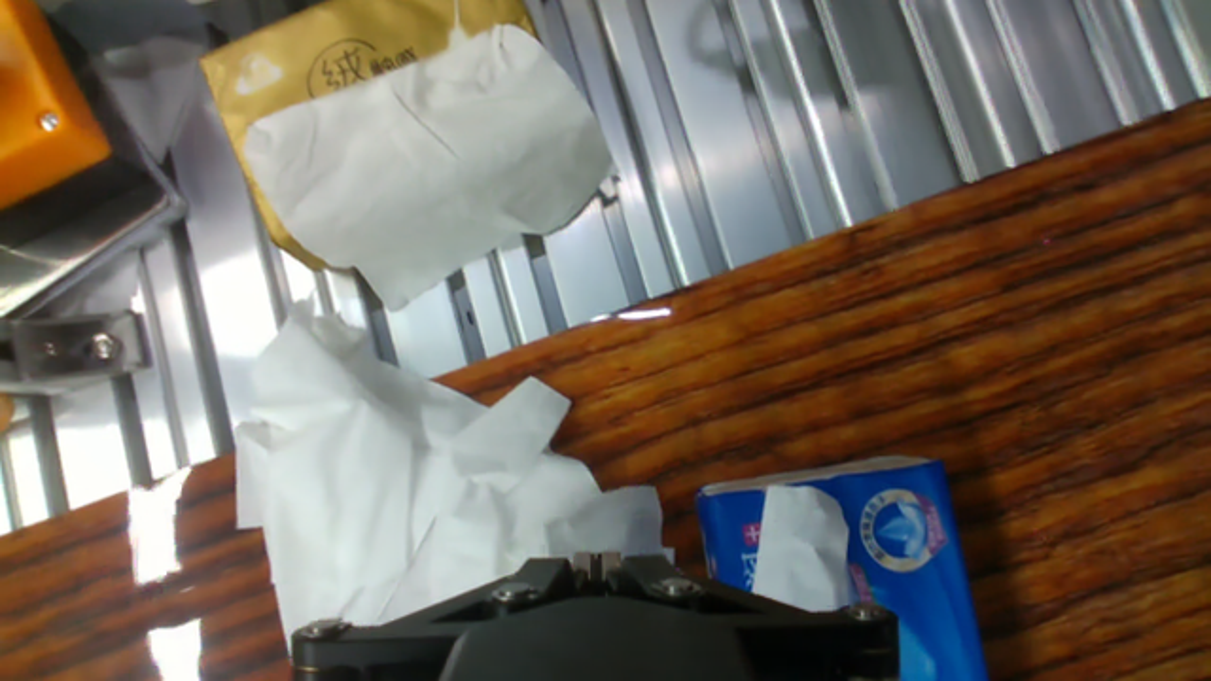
The breadth of the napkin near [443, 159] is about 9 centimeters.
At full length, the napkin near [443, 159] measures close to 13 centimeters.
distance from the napkin near [443, 159] to the blue pack near [890, 490] is roughly 22 centimeters
